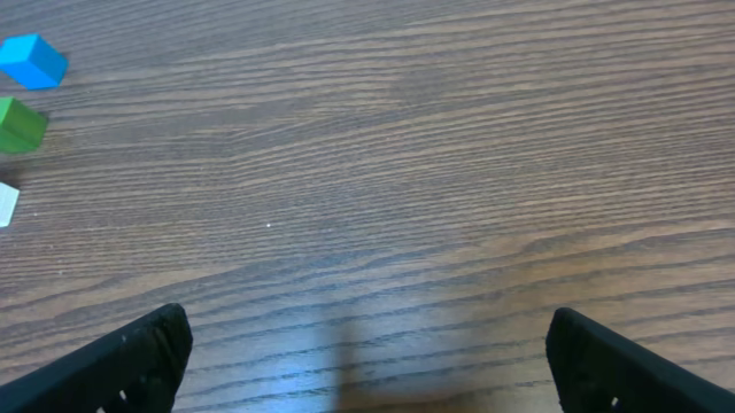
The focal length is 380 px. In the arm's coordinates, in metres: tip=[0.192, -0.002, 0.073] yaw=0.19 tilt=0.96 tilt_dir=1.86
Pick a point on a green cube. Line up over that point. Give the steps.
Green cube: at (21, 122)
Where the gripper would land: (392, 356)
Offset right in the picture ≈ -0.248 m
Offset up in the picture ≈ 0.144 m
Picture right, in the arm's axes = (cos(yaw), sin(yaw)) = (cos(0.19), sin(0.19)) = (0.982, 0.189)
Picture up, in the arm's axes = (-sin(yaw), cos(yaw)) = (-0.189, 0.982)
Move = offset right × picture right + offset up × picture up = -0.248 × (0.982, 0.189) + 0.144 × (-0.189, 0.982) = (-0.271, 0.095) m
New position = tip + move = (0.192, -0.002) + (-0.271, 0.095) = (-0.079, 0.093) m
Distance to move = √((-0.271)² + 0.095²) = 0.287 m
Already lined up (within 0.02 m)? 0.287 ≥ 0.02, so no
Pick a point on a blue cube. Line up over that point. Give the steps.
Blue cube: at (31, 62)
Where the gripper would land: (392, 356)
Offset right in the picture ≈ -0.259 m
Offset up in the picture ≈ 0.195 m
Picture right, in the arm's axes = (cos(yaw), sin(yaw)) = (cos(0.19), sin(0.19)) = (0.982, 0.189)
Picture up, in the arm's axes = (-sin(yaw), cos(yaw)) = (-0.189, 0.982)
Move = offset right × picture right + offset up × picture up = -0.259 × (0.982, 0.189) + 0.195 × (-0.189, 0.982) = (-0.291, 0.143) m
New position = tip + move = (0.192, -0.002) + (-0.291, 0.143) = (-0.099, 0.141) m
Distance to move = √((-0.291)² + 0.143²) = 0.324 m
Already lined up (within 0.02 m)? 0.324 ≥ 0.02, so no
